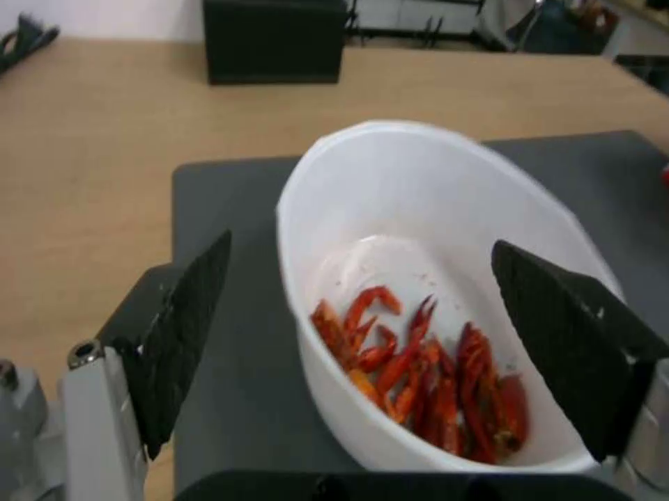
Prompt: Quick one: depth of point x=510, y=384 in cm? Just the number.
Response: 27.9

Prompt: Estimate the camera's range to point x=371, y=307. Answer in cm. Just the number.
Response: 31.5

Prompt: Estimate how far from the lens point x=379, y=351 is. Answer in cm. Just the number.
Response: 27.5

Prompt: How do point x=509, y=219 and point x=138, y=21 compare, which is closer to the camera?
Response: point x=509, y=219

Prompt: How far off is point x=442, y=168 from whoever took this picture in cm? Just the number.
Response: 33.2

